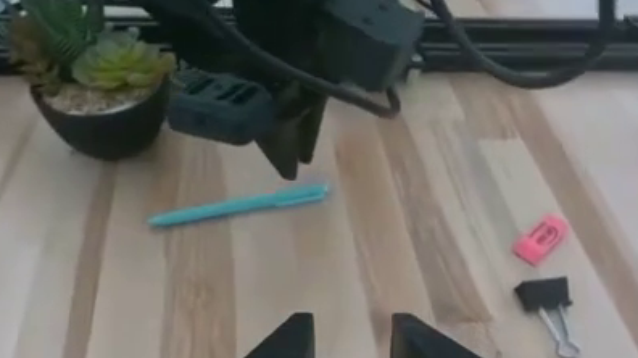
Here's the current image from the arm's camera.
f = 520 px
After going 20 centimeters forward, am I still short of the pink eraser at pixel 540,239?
yes
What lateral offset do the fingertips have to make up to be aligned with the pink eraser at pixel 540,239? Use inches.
6.6 inches right or so.
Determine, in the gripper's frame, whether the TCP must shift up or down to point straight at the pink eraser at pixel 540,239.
It's down in the gripper's frame.
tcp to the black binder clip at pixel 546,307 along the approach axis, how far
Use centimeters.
22.1 centimeters in the pointing direction.
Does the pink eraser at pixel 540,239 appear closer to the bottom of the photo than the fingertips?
No.
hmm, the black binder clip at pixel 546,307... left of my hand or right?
My answer: right.
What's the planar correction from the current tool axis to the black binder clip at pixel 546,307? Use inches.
Go 6.1 inches right and 4.3 inches down.
